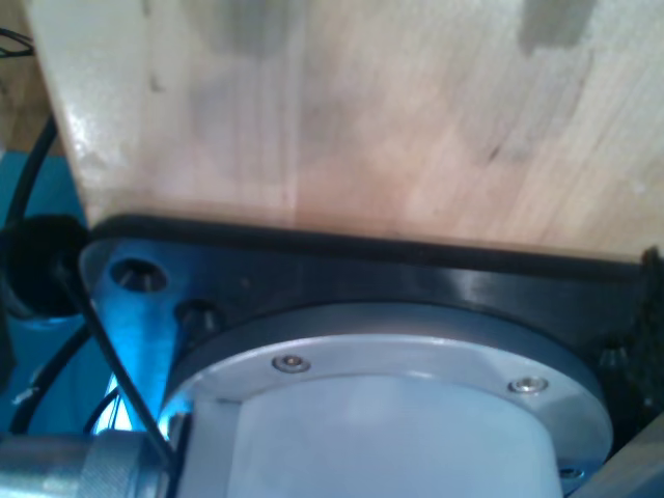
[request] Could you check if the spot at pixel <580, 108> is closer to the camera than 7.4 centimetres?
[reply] No
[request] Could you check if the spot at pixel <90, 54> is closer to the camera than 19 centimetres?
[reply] Yes
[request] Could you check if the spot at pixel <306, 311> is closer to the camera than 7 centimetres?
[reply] No
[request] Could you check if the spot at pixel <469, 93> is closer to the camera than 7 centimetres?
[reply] No
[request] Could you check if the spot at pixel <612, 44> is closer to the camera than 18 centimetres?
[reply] Yes
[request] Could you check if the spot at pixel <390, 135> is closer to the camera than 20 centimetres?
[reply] Yes
